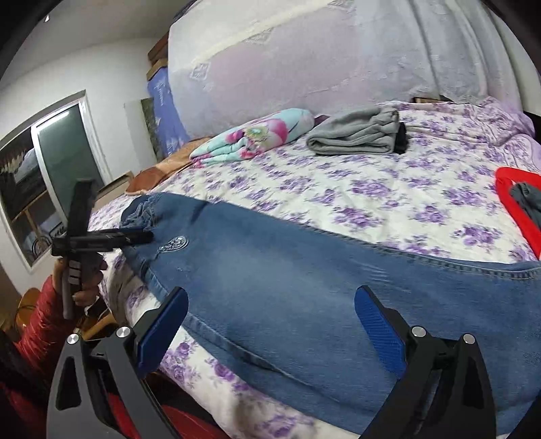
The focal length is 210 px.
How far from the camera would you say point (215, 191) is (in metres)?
0.49

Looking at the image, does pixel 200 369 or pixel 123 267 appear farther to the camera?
pixel 123 267

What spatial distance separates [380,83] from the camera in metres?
0.60

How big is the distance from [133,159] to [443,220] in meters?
2.21

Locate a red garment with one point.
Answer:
[517, 206]

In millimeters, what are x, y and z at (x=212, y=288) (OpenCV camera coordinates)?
(-57, 55, 191)

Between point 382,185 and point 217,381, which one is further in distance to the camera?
point 382,185

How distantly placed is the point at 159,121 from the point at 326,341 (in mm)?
2114

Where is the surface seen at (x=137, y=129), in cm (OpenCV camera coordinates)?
(-130.8, -99.1, 156.8)

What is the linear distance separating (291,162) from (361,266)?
1.477 ft

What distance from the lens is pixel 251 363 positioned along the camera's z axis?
0.416 ft

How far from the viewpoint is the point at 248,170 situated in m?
0.58

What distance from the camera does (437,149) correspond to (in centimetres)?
38.9

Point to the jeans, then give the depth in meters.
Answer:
(304, 277), 0.172 meters

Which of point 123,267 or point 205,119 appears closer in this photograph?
point 123,267

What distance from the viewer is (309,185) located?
379 mm

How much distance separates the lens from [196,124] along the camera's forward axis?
1239 millimetres

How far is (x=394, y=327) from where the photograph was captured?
0.07 meters

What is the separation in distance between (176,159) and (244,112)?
46.6cm

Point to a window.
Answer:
[51, 182]
